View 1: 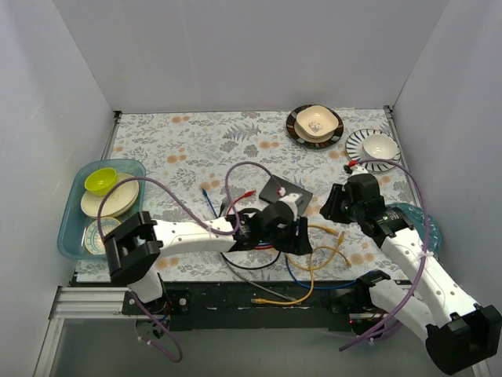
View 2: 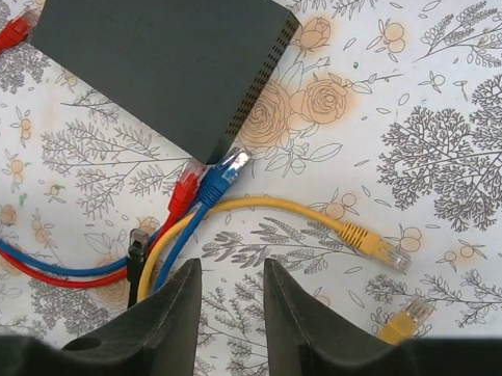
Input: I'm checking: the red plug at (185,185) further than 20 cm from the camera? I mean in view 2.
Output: Yes.
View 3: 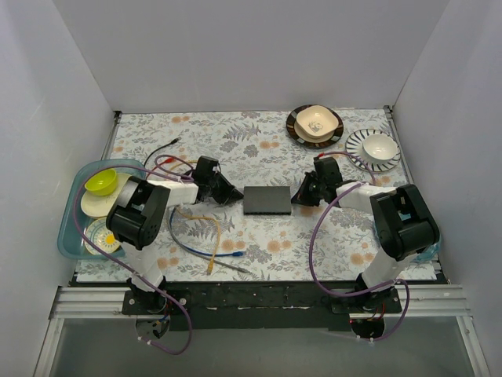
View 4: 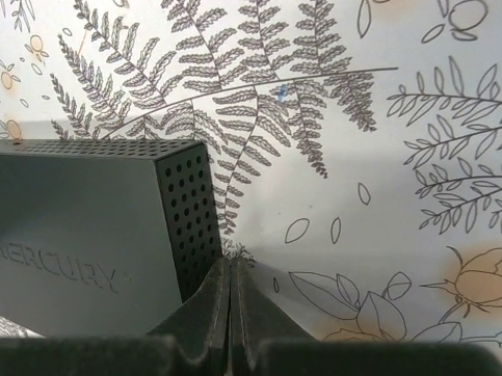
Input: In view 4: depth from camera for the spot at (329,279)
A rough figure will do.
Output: ~13 cm.
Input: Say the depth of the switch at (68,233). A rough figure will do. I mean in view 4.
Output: ~16 cm.
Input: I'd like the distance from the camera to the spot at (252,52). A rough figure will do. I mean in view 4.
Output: ~12 cm.
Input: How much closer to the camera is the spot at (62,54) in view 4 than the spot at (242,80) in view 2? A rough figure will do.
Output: 7 cm.
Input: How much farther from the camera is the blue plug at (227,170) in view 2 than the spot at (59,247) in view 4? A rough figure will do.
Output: 8 cm.
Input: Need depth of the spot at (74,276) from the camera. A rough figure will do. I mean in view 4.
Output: ~17 cm.
